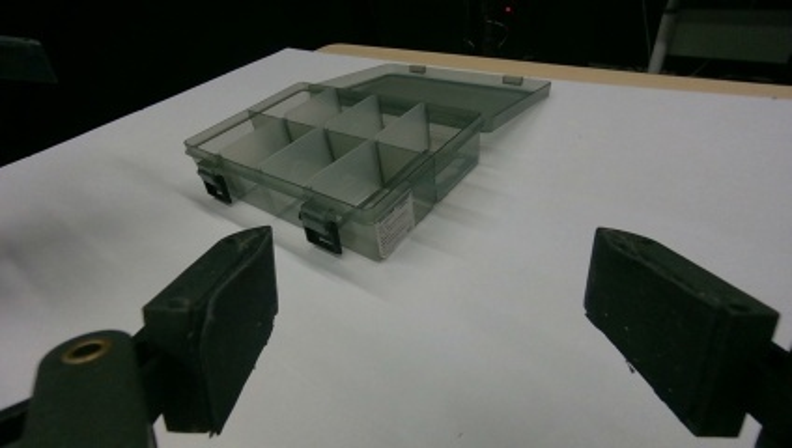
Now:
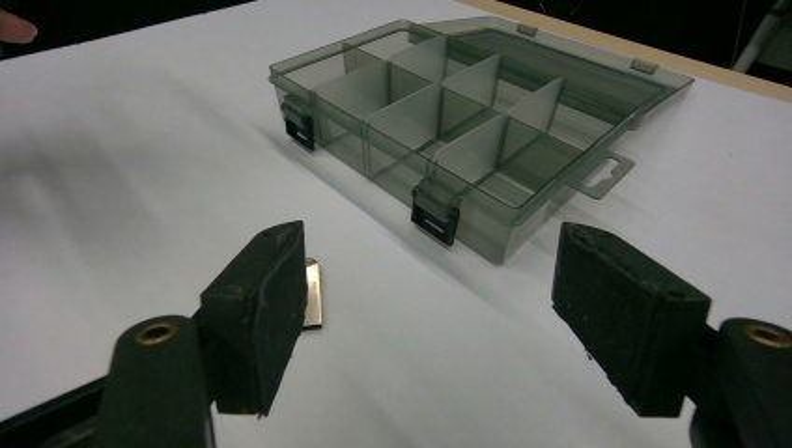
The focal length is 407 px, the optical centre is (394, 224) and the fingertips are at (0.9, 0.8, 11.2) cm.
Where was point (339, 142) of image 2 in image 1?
[252, 192]
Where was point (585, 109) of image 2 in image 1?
[449, 122]
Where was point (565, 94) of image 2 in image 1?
[431, 114]
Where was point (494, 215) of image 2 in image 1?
[359, 220]
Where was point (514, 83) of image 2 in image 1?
[394, 114]
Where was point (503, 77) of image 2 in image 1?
[385, 111]
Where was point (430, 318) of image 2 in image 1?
[322, 313]
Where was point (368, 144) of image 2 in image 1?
[266, 187]
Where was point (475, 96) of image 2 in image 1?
[356, 131]
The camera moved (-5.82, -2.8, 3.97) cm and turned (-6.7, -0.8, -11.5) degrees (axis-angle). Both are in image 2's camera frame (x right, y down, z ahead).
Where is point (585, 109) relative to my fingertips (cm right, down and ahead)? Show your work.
Same point in image 1: (449, 122)
Lens distortion: small
With the camera's turn undone = (449, 122) rotated by (6.7, 0.8, 11.5) degrees = (482, 84)
Disparity in x = 482 - 585 = -103 px
Pixels from centre = 482 - 394 = 88 px
Depth = (focal length * move right - pixels from centre * move ahead) / disparity = (407 * (-5.82) - 88 * 3.97) / (-103) = (-2368.74 - 349.36) / (-103) = -2718.1 / (-103) = 26.4 cm
Right of the camera ≈ 12.5 cm
Down from the camera ≈ -7.6 cm
Offset = (right, down, depth) - fingertips = (12.5, -7.6, 26.4) - (0.9, 0.8, 11.2) = (11.6, -8.4, 15.2) cm
If I closed now, would that point be between the fingertips? no
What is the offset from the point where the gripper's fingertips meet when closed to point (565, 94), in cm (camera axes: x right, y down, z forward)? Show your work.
Same point in image 1: (431, 114)
Lens distortion: small
With the camera's turn undone = (431, 114) rotated by (6.7, 0.8, 11.5) degrees = (465, 72)
Disparity in x = 465 - 565 = -100 px
Pixels from centre = 465 - 394 = 71 px
Depth = (focal length * move right - pixels from centre * move ahead) / disparity = (407 * (-5.82) - 71 * 3.97) / (-100) = (-2368.74 - 281.87) / (-100) = -2650.61 / (-100) = 26.5 cm
Right of the camera ≈ 11.2 cm
Down from the camera ≈ -8.6 cm
Offset = (right, down, depth) - fingertips = (11.2, -8.6, 26.5) - (0.9, 0.8, 11.2) = (10.3, -9.4, 15.3) cm
If I closed now, would that point be between the fingertips? no
